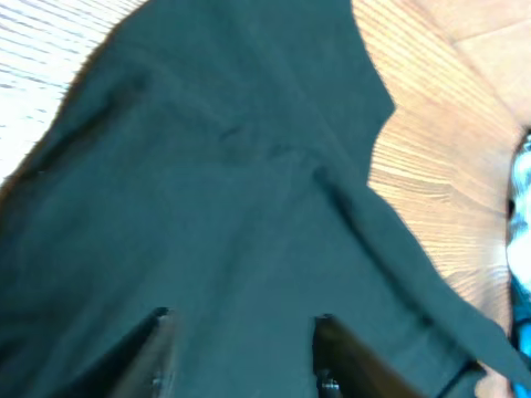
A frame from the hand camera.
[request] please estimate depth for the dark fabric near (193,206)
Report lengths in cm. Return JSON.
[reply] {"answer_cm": 16.8}
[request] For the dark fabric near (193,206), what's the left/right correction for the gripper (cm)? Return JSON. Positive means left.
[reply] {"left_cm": 2.5}
